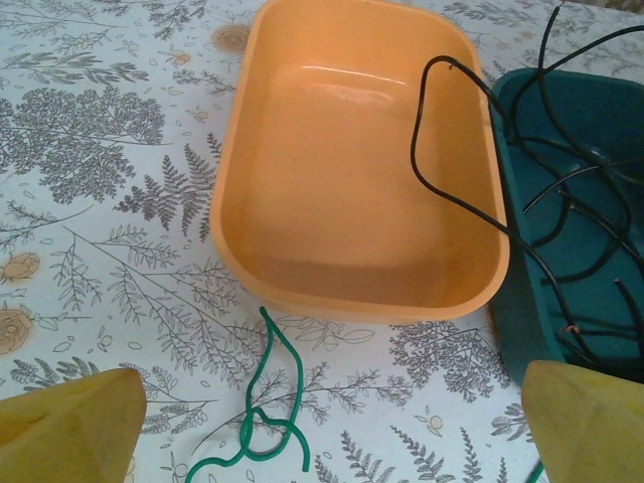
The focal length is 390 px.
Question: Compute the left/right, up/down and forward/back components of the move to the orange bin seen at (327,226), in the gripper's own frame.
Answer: The gripper should go 1 mm left, 39 mm down and 183 mm forward.

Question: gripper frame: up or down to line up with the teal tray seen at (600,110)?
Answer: For pointing at the teal tray seen at (600,110), the required vertical shift in the tool frame is up.

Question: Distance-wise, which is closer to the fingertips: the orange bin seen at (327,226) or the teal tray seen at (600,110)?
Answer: Closest is the orange bin.

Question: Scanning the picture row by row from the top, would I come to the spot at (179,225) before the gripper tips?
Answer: Yes.

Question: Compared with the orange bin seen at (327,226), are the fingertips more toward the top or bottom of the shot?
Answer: The fingertips are closer to the bottom edge than the orange bin seen at (327,226).

